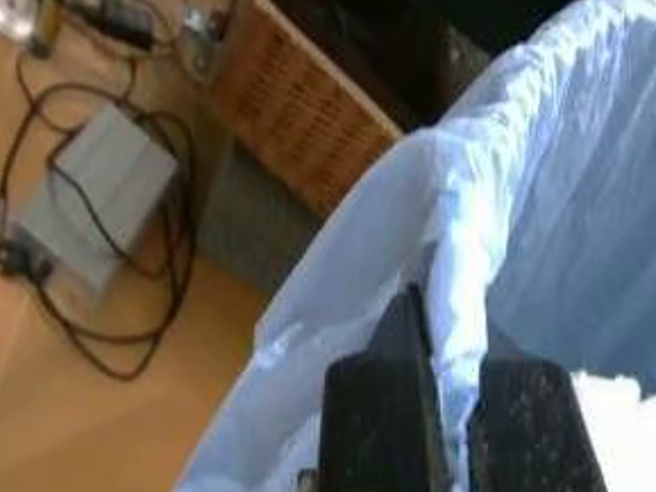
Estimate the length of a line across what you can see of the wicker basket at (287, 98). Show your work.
Physical size ≈ 16.8 cm
Edge pixels: (241, 142), (328, 62)
Size in pixels = √((328 − 241)² + (142 − 62)²) = 118 px
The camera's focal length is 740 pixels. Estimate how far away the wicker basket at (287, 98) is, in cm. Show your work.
Distance from the camera = focal length × physical size ÷ size in pixels = 740 × 16.8 ÷ 118 = 105.4 cm
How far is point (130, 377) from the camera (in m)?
0.99
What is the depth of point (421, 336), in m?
0.12
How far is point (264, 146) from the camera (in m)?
1.10
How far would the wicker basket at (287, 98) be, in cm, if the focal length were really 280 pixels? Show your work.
Distance from the camera = focal length × physical size ÷ size in pixels = 280 × 16.8 ÷ 118 = 39.9 cm
